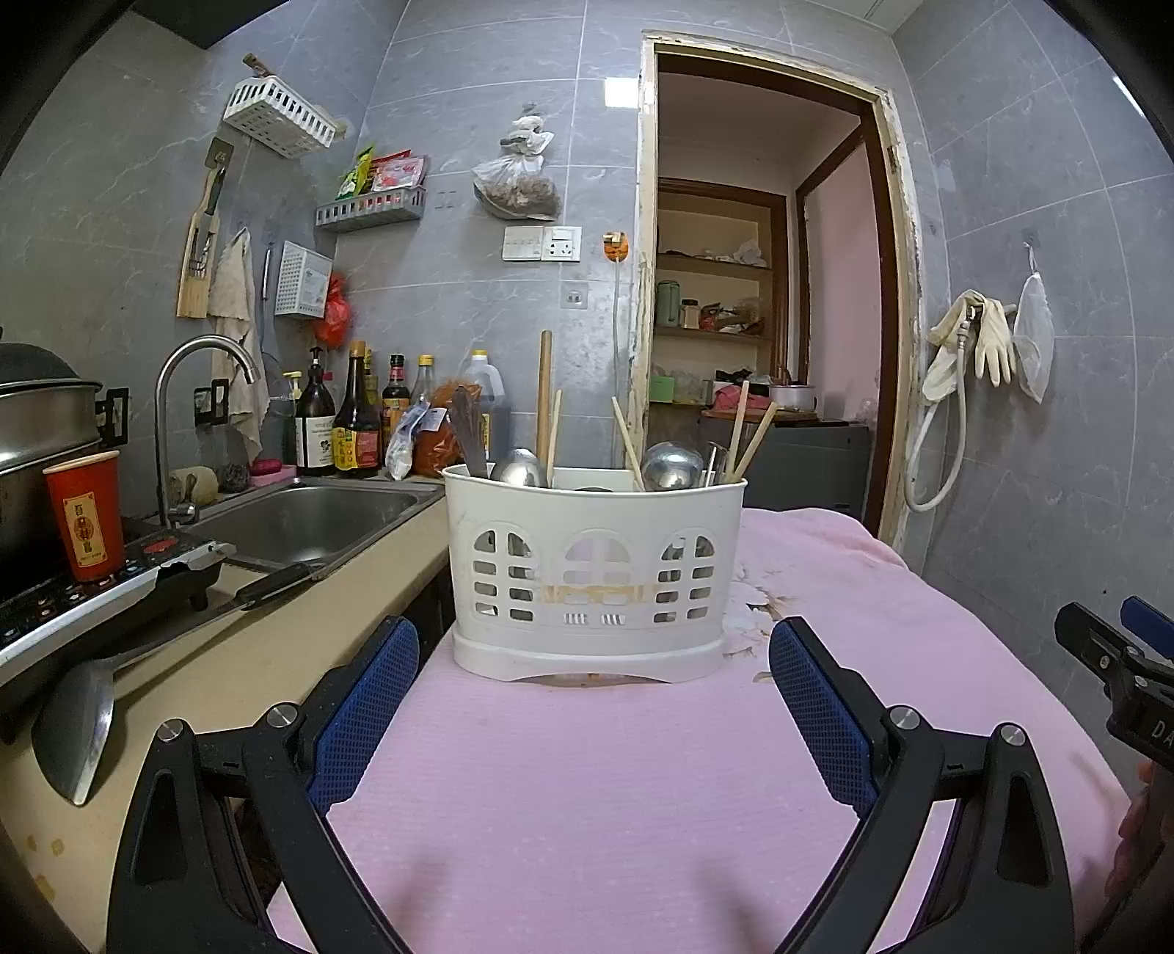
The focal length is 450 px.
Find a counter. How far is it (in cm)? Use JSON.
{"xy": [243, 661], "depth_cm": 22.2}
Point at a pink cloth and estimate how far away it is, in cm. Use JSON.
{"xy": [588, 793], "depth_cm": 17.8}
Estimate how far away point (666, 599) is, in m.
0.260
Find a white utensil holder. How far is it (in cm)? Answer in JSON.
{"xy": [596, 569], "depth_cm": 25.1}
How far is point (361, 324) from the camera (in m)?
0.930
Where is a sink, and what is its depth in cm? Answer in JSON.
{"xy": [309, 518], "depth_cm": 72.3}
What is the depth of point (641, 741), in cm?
21.7
